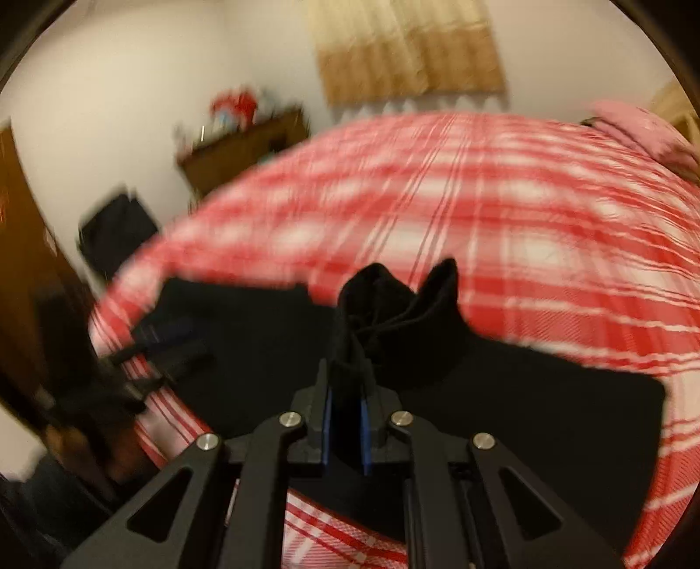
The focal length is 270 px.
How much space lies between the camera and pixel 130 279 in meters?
0.449

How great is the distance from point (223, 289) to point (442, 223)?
282mm

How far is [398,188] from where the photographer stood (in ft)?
1.382

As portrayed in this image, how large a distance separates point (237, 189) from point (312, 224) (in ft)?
1.314

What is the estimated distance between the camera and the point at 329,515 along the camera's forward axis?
13.3 centimetres

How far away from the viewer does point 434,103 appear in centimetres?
166.6

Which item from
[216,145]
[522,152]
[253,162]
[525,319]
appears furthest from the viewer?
[253,162]

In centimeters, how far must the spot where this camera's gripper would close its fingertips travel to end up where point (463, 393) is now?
8.0

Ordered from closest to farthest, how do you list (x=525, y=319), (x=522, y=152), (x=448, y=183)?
(x=525, y=319), (x=448, y=183), (x=522, y=152)

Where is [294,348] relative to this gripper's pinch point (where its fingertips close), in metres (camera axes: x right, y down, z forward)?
(-0.041, 0.006, 0.098)

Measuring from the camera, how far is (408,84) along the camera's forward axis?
5.071 feet

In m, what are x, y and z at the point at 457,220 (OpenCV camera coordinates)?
(0.148, -0.099, 0.307)

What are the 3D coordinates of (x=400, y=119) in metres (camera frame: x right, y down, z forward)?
(0.287, -0.860, 1.055)

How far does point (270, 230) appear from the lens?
0.437 metres

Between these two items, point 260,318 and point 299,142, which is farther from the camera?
point 299,142

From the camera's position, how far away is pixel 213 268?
0.391 metres

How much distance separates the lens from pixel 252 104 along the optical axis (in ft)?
6.485

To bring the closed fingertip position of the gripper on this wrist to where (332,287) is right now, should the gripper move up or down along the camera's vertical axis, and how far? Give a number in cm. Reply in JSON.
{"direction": "up", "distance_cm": 4.8}

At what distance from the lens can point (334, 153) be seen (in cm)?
74.3

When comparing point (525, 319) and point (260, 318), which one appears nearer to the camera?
point (525, 319)

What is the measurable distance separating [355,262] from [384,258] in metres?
0.033

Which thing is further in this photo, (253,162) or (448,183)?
(253,162)

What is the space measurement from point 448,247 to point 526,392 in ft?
0.602

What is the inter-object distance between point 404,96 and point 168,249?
219.1 cm

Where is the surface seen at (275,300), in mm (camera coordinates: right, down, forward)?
(-67, 2, 269)

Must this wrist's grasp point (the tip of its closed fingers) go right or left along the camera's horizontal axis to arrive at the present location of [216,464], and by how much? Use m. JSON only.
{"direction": "left", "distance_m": 0.035}

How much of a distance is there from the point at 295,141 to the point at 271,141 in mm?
291
